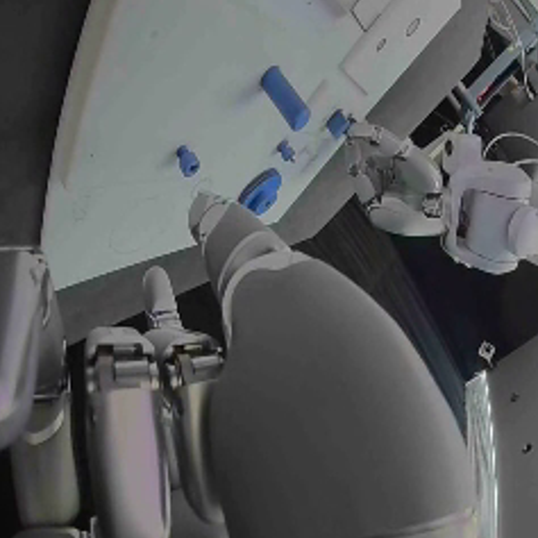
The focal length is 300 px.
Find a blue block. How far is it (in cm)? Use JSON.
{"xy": [275, 82], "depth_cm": 17.9}
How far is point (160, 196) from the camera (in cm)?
23.8
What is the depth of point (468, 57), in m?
0.454
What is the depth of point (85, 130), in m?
0.127
